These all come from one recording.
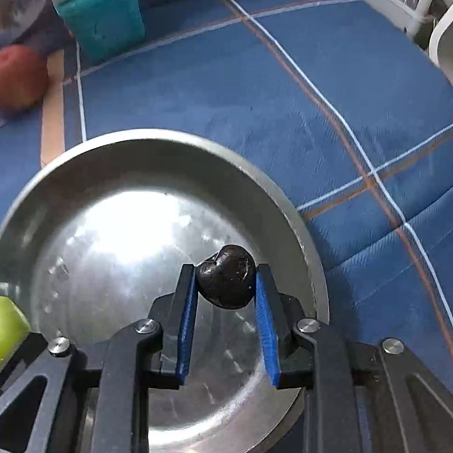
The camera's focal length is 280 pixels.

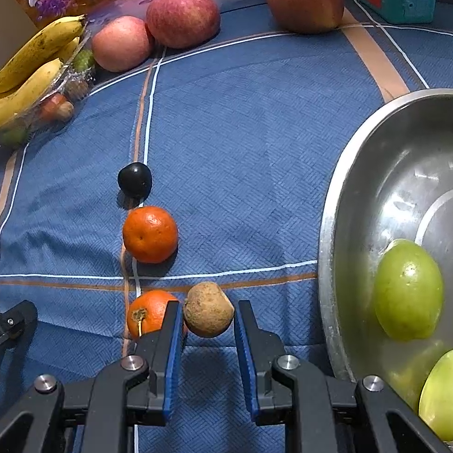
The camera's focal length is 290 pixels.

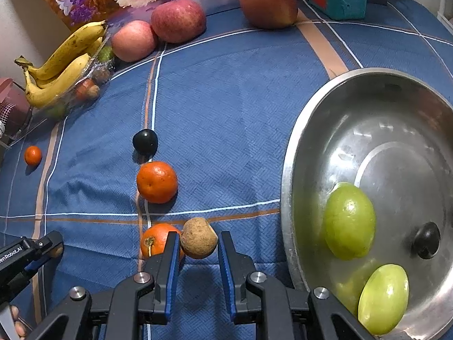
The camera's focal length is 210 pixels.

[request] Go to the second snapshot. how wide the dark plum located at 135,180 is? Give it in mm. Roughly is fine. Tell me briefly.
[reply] Around 27 mm, I'd say.
